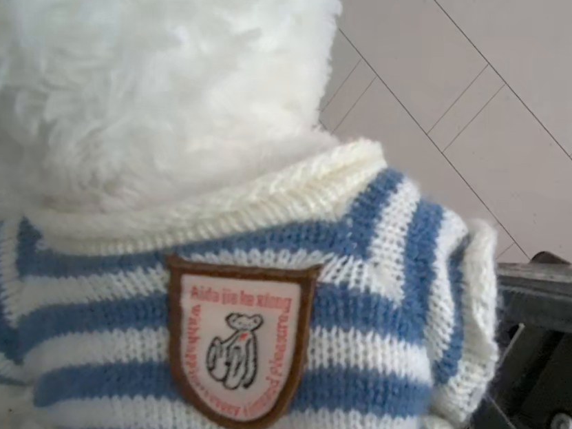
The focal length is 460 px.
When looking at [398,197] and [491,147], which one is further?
[491,147]

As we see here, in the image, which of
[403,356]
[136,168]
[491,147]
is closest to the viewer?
[403,356]

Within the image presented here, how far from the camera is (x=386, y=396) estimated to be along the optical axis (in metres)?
0.088

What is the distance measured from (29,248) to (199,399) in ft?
0.183

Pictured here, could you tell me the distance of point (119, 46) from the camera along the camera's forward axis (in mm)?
102

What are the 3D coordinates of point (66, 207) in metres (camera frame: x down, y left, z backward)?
(0.000, 0.044, -0.114)

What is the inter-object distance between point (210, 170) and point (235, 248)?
0.063ft

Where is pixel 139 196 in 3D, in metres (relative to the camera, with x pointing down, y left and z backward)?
(-0.003, 0.029, -0.110)

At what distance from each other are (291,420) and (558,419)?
0.264 feet

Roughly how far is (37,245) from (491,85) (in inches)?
26.12

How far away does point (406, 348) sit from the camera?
9.0 cm

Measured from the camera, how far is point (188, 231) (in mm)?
104

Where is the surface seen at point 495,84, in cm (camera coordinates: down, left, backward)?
(-17.8, -30.7, -64.9)

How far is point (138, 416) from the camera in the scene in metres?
0.105

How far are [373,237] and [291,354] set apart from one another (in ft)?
0.092

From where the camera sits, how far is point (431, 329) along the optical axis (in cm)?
9.3

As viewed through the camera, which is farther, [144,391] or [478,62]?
[478,62]

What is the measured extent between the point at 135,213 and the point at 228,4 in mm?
45

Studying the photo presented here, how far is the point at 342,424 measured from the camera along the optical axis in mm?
89

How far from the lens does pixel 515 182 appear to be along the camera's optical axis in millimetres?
639

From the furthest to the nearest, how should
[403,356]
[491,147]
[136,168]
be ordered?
[491,147] > [136,168] > [403,356]

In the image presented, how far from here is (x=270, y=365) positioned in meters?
0.095

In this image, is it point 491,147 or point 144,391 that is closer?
point 144,391
